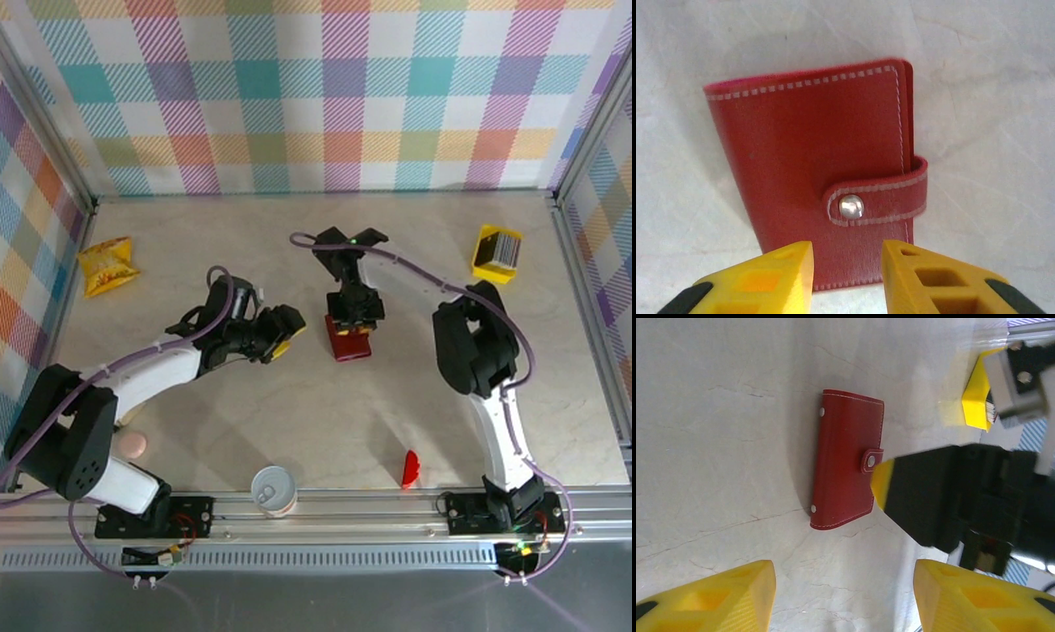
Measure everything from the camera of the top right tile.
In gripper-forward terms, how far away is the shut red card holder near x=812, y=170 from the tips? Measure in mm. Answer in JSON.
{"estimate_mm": 19}
